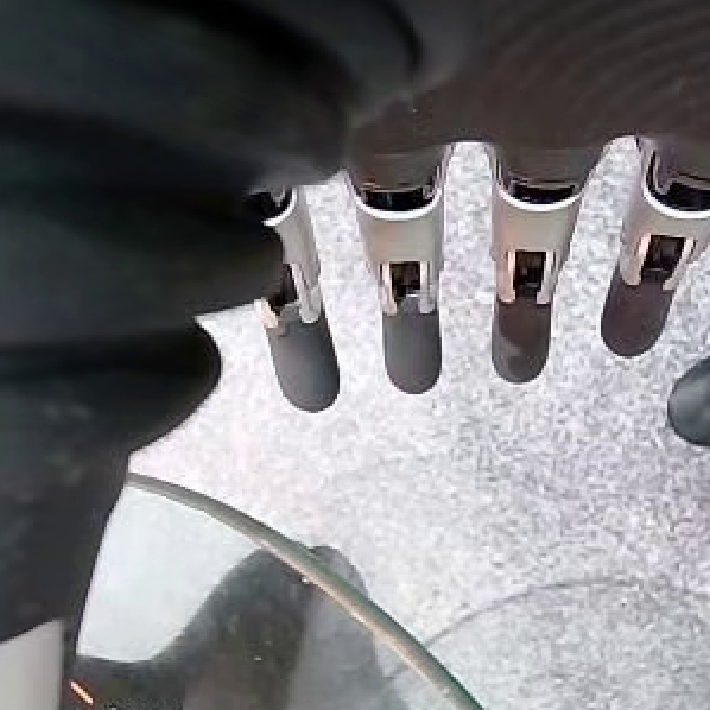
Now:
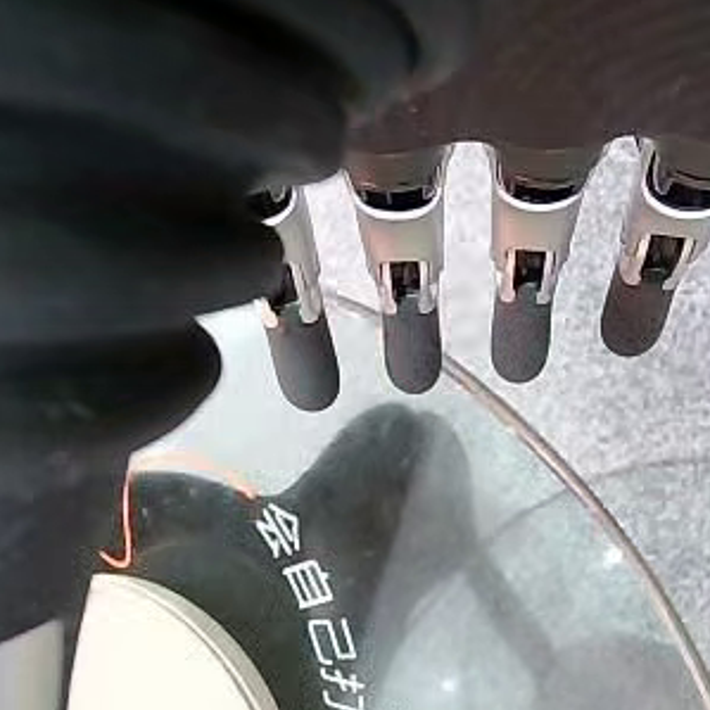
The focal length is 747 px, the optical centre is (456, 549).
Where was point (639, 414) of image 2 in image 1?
[530, 538]
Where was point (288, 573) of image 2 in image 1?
out of view
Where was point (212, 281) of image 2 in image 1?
on the gripper
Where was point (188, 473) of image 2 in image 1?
hidden
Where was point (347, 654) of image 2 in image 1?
out of view
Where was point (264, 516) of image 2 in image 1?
out of view
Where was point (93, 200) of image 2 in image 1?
on the gripper
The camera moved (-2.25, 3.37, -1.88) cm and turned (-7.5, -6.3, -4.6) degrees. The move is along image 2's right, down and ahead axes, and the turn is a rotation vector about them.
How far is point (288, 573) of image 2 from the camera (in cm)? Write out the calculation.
Match in image 1: out of view, so can't triangulate
Depth ~ 35.3 cm
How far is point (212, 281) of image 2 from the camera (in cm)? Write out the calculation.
Match in image 1: it moves with the camera, so can't triangulate
Depth ~ 5.5 cm
